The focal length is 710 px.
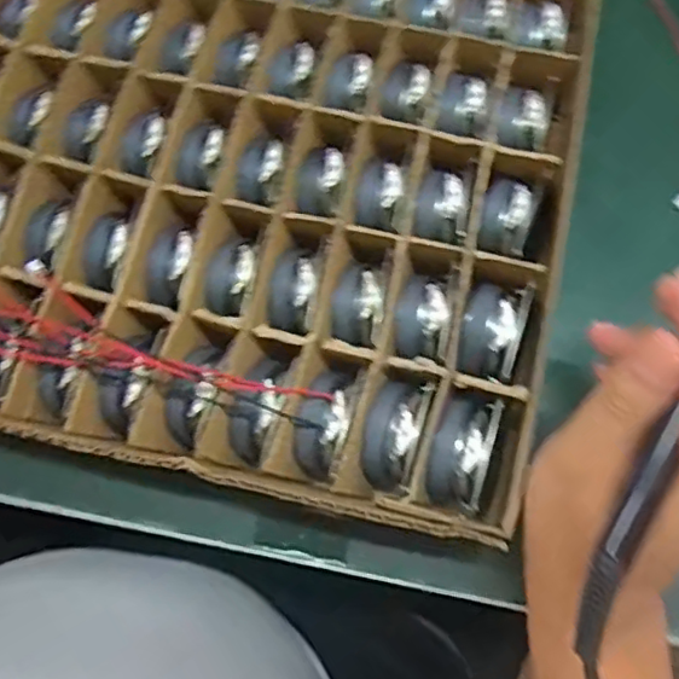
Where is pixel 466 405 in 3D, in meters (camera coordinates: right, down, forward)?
(0.056, 0.028, 0.308)

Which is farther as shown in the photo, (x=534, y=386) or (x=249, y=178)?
(x=249, y=178)

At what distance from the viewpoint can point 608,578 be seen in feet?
0.771

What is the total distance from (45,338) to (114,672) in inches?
5.21

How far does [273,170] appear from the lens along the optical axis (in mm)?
325

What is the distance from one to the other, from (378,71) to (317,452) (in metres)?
0.179

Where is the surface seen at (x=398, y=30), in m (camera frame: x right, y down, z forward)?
(0.029, -0.151, 0.330)

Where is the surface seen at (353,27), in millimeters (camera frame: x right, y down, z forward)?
(7, -153, 334)

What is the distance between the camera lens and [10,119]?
1.100ft

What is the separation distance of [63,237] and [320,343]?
12.5 centimetres

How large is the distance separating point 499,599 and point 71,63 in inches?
12.27

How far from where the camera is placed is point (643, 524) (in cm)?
23.4

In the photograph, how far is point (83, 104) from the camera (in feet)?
1.100

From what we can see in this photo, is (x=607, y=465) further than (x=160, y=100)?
No

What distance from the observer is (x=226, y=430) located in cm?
30.9

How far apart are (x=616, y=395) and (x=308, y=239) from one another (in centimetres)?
14.8

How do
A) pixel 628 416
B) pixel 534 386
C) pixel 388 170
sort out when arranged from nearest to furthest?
1. pixel 628 416
2. pixel 534 386
3. pixel 388 170

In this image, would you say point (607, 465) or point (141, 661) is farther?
point (141, 661)

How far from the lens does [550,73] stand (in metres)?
0.324

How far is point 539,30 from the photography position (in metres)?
0.337

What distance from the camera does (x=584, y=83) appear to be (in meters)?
0.326

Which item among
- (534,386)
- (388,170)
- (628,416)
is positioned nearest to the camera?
(628,416)

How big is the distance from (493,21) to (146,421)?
0.248 metres
